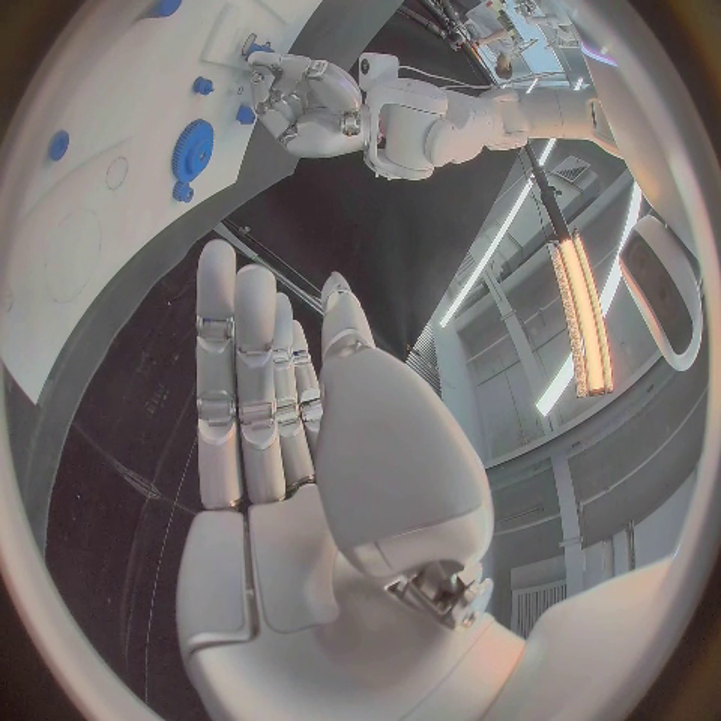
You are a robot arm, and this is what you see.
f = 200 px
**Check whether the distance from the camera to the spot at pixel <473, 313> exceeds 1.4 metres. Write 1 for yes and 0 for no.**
1

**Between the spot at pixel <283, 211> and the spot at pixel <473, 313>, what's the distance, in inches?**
112.8 inches or so.

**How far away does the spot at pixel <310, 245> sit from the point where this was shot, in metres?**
1.066 metres, roughly.

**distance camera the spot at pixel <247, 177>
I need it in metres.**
Depth: 0.321 metres.

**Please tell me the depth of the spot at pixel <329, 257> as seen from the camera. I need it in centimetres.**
111.5 centimetres, roughly.

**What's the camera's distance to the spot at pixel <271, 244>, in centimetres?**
The spot at pixel <271, 244> sits about 100.8 centimetres away.

